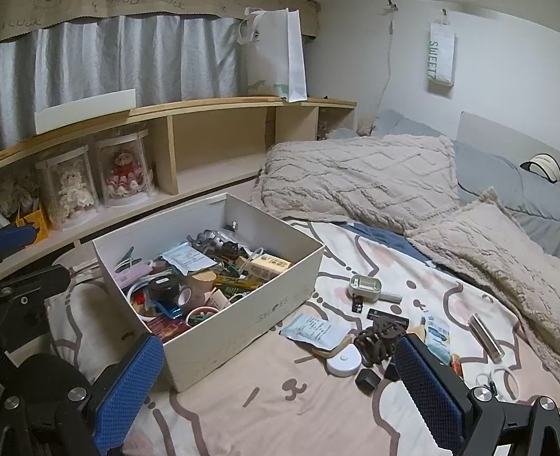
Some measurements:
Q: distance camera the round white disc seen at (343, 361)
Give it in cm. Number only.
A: 35.3
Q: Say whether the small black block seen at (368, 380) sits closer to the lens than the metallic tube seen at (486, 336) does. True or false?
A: true
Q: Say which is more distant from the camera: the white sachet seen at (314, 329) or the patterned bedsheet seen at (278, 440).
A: white sachet
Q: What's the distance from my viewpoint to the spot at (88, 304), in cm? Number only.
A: 39.7
